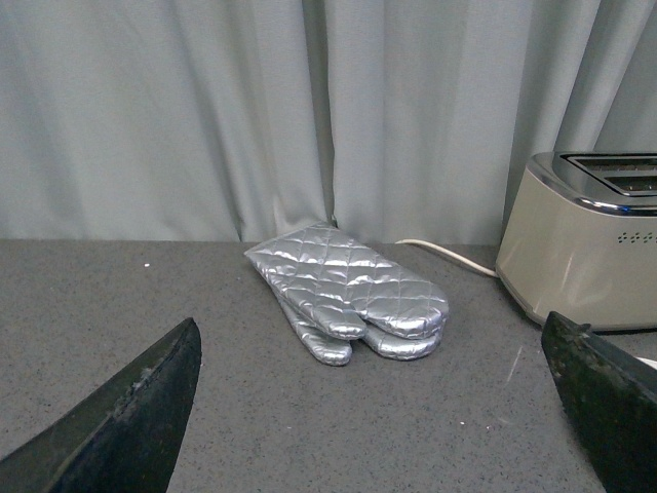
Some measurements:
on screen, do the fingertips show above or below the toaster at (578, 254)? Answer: below
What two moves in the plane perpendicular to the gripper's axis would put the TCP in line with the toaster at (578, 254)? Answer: right 26.0 cm, down 15.4 cm
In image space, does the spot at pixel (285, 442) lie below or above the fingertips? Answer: below
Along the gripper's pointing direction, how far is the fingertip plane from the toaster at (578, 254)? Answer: 29.9 cm
